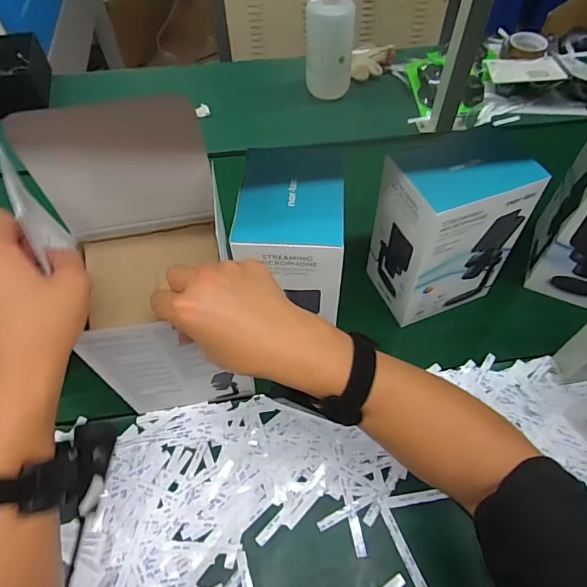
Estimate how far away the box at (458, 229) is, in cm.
60.5
